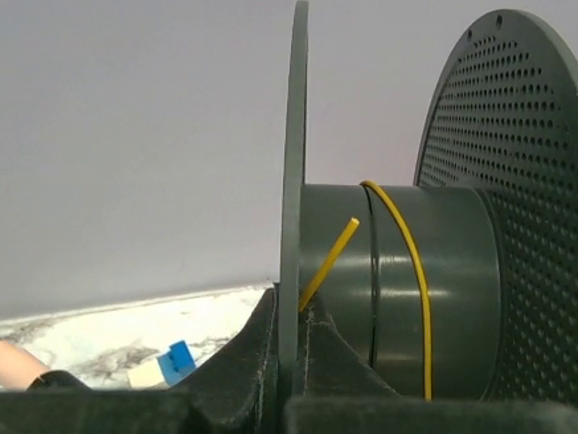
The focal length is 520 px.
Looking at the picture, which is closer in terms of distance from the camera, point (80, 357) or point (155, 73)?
point (155, 73)

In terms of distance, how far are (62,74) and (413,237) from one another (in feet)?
1.26

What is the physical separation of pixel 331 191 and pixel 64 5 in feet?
1.09

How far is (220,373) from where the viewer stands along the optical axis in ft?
0.28

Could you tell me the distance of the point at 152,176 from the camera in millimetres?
566

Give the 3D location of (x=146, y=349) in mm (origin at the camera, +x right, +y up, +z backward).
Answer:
(-187, -175, -685)

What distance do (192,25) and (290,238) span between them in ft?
1.28

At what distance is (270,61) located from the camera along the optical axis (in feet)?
1.63

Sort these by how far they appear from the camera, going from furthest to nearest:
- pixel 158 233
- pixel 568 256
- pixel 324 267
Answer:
pixel 158 233 > pixel 324 267 > pixel 568 256

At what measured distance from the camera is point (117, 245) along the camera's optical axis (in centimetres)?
63.4

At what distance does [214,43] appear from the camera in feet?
1.53

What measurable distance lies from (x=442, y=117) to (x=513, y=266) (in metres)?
0.09

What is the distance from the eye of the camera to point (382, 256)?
158 mm

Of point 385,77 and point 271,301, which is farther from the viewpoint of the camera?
point 385,77

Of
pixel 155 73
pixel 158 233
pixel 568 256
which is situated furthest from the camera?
pixel 158 233

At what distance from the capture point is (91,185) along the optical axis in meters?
0.55

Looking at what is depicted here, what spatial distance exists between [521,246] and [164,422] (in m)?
0.13

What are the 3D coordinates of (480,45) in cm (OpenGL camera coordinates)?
(6.8, 6.1, -18.2)

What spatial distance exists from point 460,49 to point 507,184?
0.07 m

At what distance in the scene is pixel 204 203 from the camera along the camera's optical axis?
0.63 m

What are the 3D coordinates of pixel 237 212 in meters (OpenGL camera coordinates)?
(-0.064, 0.005, -0.658)

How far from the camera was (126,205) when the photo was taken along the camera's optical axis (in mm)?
587

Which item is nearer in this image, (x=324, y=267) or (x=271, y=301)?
(x=271, y=301)
